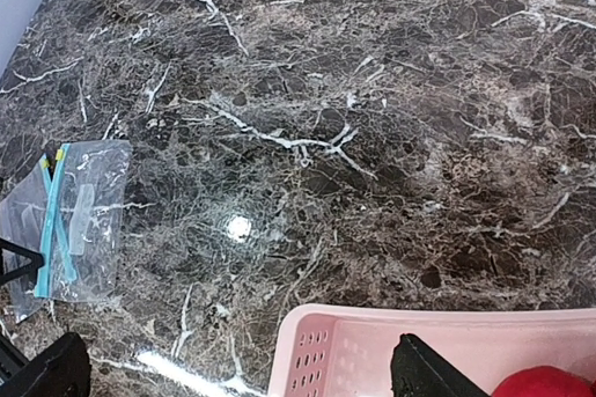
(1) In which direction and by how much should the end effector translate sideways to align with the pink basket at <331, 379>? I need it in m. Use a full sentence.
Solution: Lining my fingers up with the pink basket at <331, 379> takes a sideways move of 0.069m right.
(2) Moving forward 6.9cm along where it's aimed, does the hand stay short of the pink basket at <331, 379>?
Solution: Yep.
